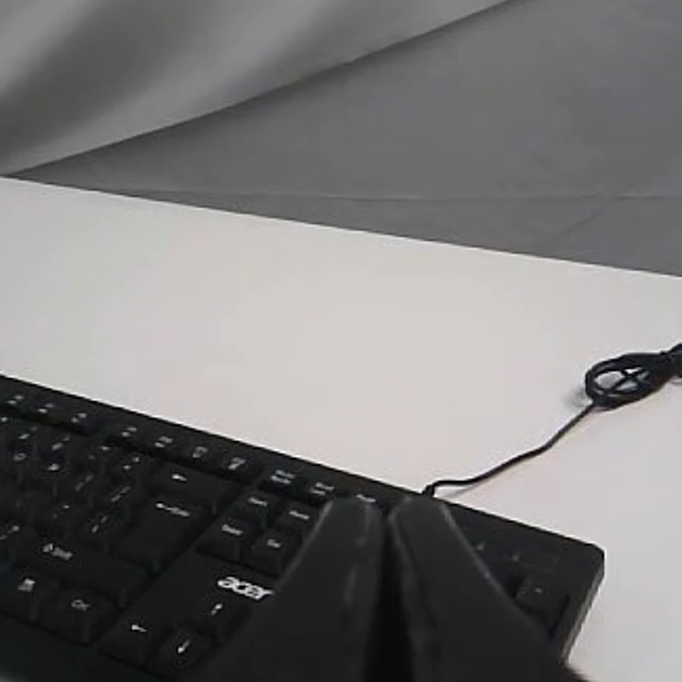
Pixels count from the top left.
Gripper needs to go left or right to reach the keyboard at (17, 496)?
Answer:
Left
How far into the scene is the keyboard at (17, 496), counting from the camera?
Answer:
Roughly 427 millimetres
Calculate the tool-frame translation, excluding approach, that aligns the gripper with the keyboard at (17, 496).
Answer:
Left by 143 millimetres and down by 135 millimetres
